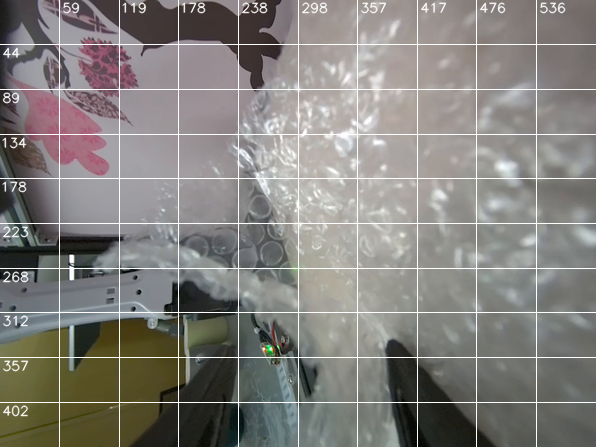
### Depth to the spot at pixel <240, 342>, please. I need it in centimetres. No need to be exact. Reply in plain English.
Roughly 59 centimeters.

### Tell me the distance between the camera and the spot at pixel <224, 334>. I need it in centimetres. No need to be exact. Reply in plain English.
Looks like 70 centimeters.

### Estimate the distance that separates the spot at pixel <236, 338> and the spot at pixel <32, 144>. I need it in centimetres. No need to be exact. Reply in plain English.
Roughly 54 centimeters in a straight line.

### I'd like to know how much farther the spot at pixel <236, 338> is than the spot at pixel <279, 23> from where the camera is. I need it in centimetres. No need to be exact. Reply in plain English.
17 centimeters more distance.

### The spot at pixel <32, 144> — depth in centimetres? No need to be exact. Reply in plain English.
I'd estimate 48 centimeters.

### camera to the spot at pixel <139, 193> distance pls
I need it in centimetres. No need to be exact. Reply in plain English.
Roughly 60 centimeters from the viewpoint.

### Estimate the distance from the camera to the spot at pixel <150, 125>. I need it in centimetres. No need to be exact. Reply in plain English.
It's 51 centimeters away.

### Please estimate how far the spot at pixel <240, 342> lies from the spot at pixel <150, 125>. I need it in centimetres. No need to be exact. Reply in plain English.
The distance is about 47 centimeters.

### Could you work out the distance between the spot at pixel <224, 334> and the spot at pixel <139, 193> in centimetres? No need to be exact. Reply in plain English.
Around 39 centimeters, point to point.

